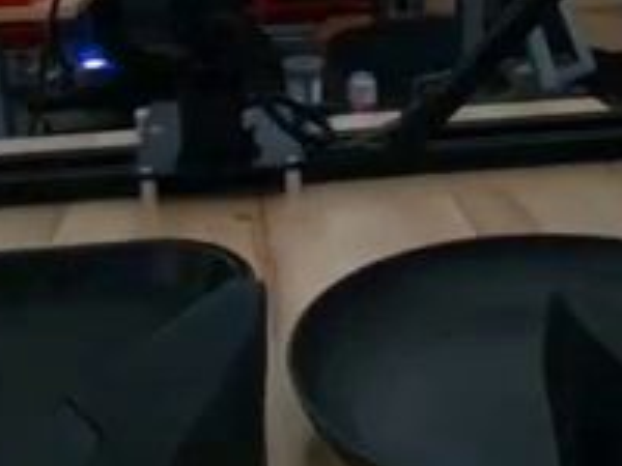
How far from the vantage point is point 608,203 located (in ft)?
2.26

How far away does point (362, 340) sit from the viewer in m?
0.49

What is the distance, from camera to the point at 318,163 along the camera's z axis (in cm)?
75.4

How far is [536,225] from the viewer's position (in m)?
0.66

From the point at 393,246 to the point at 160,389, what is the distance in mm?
559

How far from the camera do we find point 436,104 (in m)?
0.79

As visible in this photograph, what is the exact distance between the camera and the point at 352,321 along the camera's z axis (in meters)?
0.50

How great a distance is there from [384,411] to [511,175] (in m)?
0.35

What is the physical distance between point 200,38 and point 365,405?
35.6cm

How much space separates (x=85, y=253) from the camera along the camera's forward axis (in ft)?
1.94

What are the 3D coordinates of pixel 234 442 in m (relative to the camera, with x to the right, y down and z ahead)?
(-0.006, 0.017, 0.082)

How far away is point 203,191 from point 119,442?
2.227 feet

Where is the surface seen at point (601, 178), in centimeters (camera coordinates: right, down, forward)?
(21.4, -4.1, 73.6)

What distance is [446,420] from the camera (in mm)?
439

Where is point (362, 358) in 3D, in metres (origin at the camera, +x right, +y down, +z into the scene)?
(0.024, 0.059, 0.480)

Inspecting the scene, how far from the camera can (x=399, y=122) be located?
783 millimetres

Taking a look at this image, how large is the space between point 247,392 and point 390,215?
604 millimetres

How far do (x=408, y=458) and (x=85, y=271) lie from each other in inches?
9.93
